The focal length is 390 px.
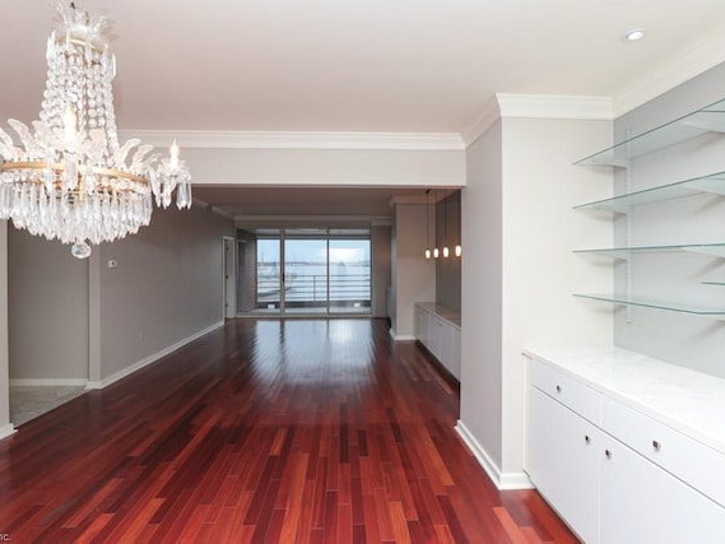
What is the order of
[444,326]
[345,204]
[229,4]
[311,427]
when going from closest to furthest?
[229,4], [311,427], [444,326], [345,204]

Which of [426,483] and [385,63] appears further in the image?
[426,483]

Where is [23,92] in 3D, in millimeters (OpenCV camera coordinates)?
(-2133, -1133, 2522)

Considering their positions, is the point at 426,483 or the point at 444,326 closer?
the point at 426,483

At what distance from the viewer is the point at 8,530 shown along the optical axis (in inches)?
86.8

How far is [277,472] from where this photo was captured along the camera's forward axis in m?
2.80

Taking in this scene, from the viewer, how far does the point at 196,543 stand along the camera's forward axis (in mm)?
2082

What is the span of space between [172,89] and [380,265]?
27.4 ft

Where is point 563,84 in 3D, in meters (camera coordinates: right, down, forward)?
(1.24, -1.15, 2.39)

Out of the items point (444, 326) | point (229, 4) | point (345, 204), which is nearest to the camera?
point (229, 4)

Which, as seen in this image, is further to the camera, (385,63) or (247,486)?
(247,486)

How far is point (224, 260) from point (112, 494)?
7.35 m

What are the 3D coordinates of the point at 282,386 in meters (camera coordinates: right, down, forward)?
(-0.96, 1.38, 4.74)

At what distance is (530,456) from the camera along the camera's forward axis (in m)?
2.50

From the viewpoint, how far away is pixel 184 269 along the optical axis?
702 centimetres

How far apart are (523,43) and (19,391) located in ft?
19.6

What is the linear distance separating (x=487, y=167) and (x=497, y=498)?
87.1 inches

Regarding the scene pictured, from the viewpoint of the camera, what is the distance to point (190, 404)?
415cm

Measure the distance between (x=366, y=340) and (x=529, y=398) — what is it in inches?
200

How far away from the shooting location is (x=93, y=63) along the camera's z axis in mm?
1712

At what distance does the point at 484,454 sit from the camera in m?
2.84

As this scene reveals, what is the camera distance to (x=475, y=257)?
10.1 ft

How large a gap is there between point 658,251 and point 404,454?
7.21 ft
